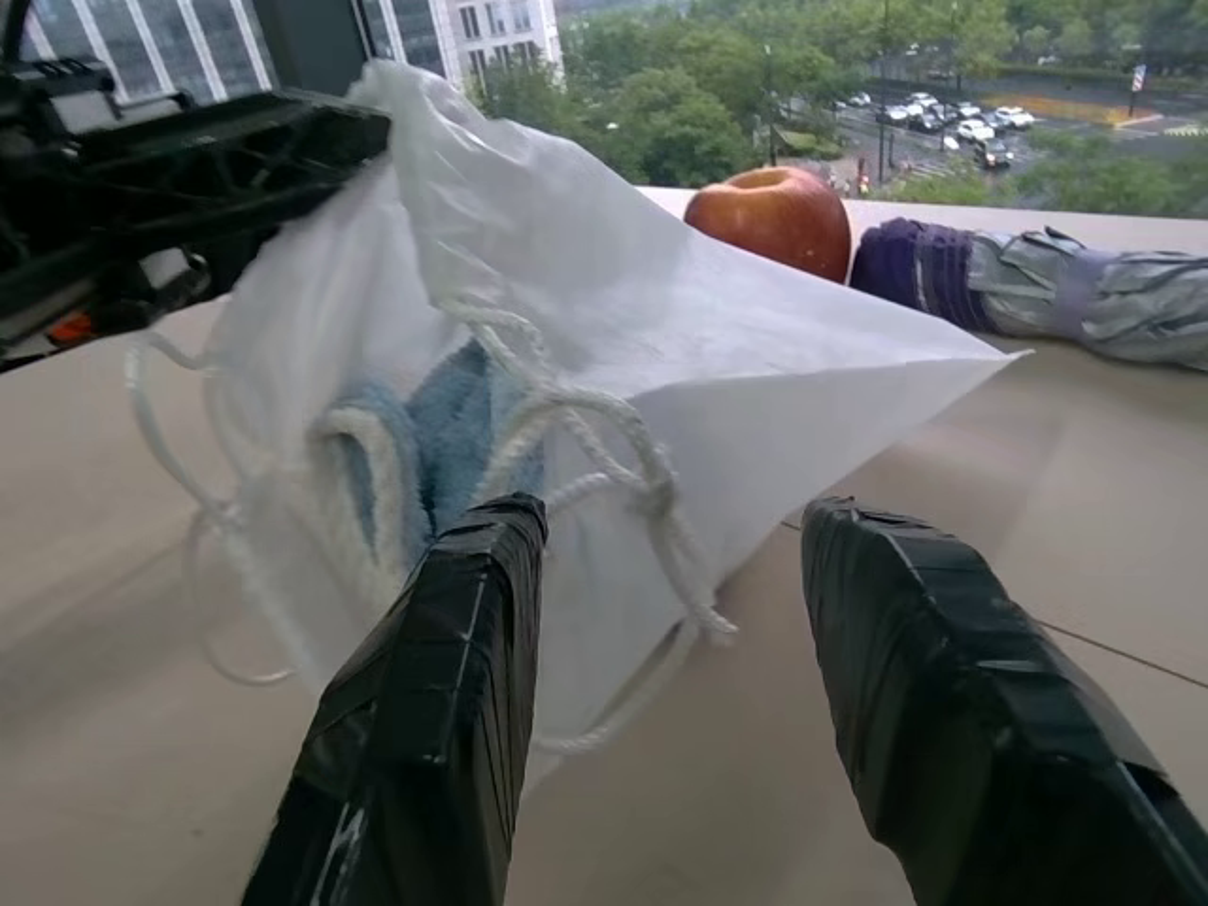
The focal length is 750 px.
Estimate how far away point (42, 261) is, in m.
0.165
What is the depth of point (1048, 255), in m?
0.326
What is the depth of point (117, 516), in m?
0.340
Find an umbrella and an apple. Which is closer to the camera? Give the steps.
Umbrella: pixel (1135, 306), depth ≈ 29.9 cm
Apple: pixel (778, 212), depth ≈ 36.3 cm
Comparison: 29.9 < 36.3
Answer: umbrella
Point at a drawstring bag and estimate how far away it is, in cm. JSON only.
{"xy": [487, 321], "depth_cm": 15.6}
